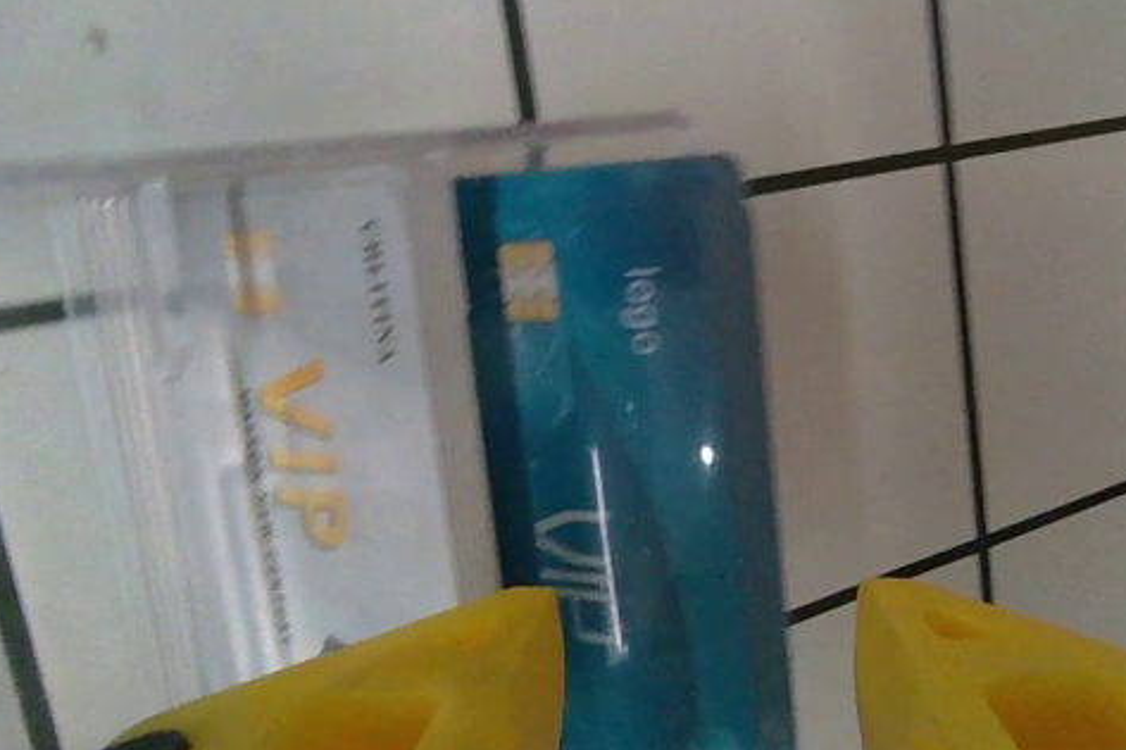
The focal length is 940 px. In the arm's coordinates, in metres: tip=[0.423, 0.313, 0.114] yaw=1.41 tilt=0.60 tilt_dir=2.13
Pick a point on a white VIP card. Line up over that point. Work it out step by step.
White VIP card: pixel (308, 420)
Spot straight below the gripper: (578, 526)
Error right in the picture ≈ -0.032 m
Error up in the picture ≈ 0.015 m
Picture right, in the arm's axes = (cos(yaw), sin(yaw)) = (cos(1.41), sin(1.41)) = (0.160, 0.987)
Picture up, in the arm's axes = (-sin(yaw), cos(yaw)) = (-0.987, 0.160)
Move = error right · picture right + error up · picture up = -0.032 · (0.160, 0.987) + 0.015 · (-0.987, 0.160) = (-0.020, -0.029) m
Target = tip + move = (0.423, 0.313) + (-0.020, -0.029) = (0.403, 0.284) m
Length of the move = √((-0.020)² + (-0.029)²) = 0.035 m
Lined up before the move (within 0.02 m)? 0.035 ≥ 0.02, so no
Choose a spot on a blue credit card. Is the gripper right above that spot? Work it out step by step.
Blue credit card: pixel (629, 470)
Spot straight below the gripper: (578, 526)
Error right in the picture ≈ 0.007 m
Error up in the picture ≈ 0.007 m
Picture right, in the arm's axes = (cos(yaw), sin(yaw)) = (cos(1.41), sin(1.41)) = (0.160, 0.987)
Picture up, in the arm's axes = (-sin(yaw), cos(yaw)) = (-0.987, 0.160)
Move = error right · picture right + error up · picture up = 0.007 · (0.160, 0.987) + 0.007 · (-0.987, 0.160) = (-0.006, 0.008) m
Target = tip + move = (0.423, 0.313) + (-0.006, 0.008) = (0.417, 0.321) m
Length of the move = √((-0.006)² + 0.008²) = 0.010 m
Lined up (within 0.02 m)? 0.010 < 0.02, so yes
